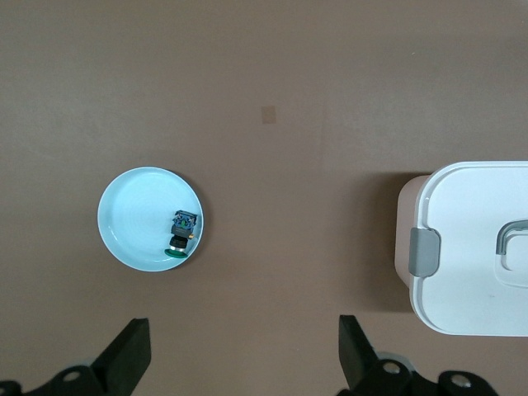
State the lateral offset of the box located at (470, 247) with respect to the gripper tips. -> About 27.9 cm to the right, I think.
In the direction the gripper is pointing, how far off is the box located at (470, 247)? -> Around 25.4 cm forward.
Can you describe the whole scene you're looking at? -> I'm looking down at a plain brownish surface, with a round light blue plate on the left that has a small dark and green toy-like object on it. On the right, partly out of view, is a container with a white lid, a grey latch and a grey handle. Two black gripper parts show along the bottom edge.
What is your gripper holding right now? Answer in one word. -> Nothing
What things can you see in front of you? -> I can see a light blue plate, a small dark toy-like object with green parts, and a storage box with a white lid.
